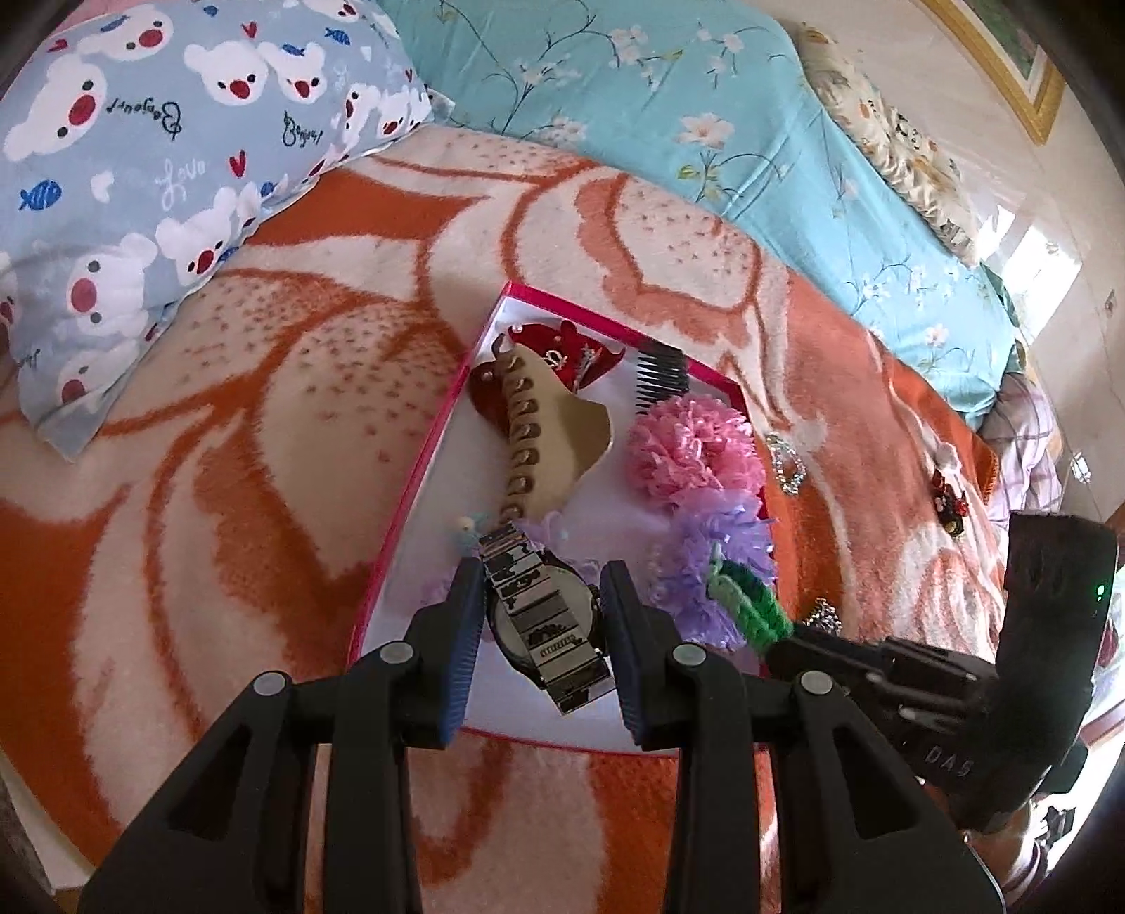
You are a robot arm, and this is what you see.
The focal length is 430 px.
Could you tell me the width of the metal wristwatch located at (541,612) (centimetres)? Close to 3.0 centimetres.
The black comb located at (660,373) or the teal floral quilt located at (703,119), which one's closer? The black comb is the nearer one.
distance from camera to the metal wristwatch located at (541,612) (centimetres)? It's roughly 10.7 centimetres from the lens.
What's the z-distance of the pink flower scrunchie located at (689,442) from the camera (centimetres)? It's roughly 23.8 centimetres from the lens.
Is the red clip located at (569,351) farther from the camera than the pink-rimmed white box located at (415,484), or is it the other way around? The red clip.
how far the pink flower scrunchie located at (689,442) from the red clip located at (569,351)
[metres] They're about 0.108 metres apart.
